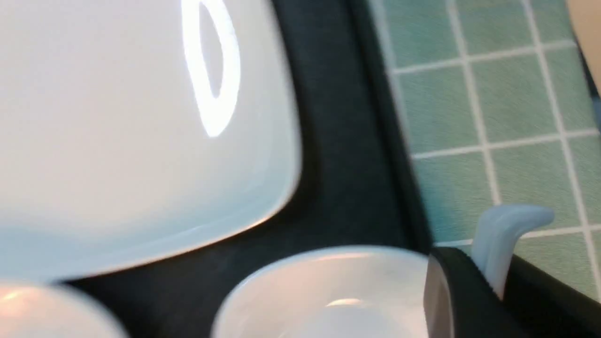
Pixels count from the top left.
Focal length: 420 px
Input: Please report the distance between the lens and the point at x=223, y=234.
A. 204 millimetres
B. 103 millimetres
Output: A
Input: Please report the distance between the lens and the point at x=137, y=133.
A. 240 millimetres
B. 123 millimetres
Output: A
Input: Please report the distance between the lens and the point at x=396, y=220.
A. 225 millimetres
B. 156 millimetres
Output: A
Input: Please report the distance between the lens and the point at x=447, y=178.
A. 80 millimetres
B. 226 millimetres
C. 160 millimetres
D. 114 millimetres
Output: B
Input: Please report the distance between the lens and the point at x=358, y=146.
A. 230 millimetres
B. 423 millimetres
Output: A
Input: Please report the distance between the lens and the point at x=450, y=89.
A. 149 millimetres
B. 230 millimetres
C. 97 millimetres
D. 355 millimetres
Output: B
